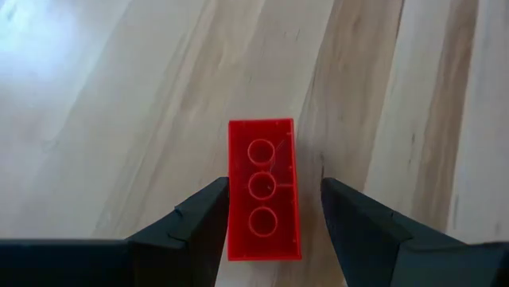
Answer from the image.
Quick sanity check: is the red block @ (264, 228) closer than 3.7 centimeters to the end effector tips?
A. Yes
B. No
A
